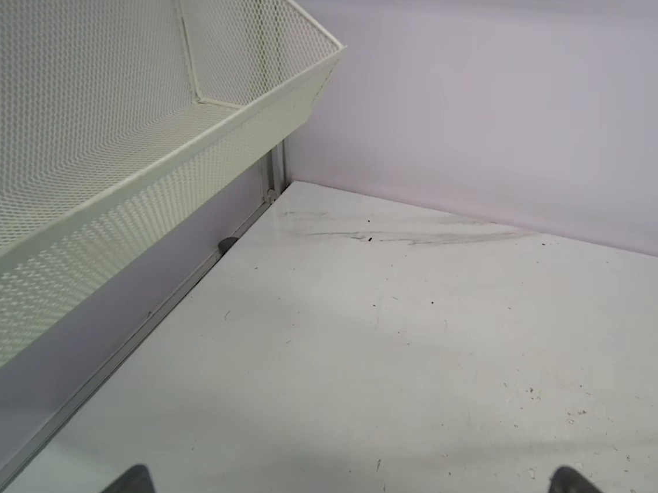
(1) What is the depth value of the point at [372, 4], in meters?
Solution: Roughly 0.433 m from the viewpoint.
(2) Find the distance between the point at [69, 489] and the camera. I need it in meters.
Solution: 0.239 m.
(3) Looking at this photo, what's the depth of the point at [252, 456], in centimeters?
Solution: That's 25.0 cm.
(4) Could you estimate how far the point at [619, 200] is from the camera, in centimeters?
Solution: It's roughly 41.8 cm from the lens.
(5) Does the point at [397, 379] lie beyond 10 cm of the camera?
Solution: yes
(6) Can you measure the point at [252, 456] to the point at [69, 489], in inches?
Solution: My estimate is 4.2 in.
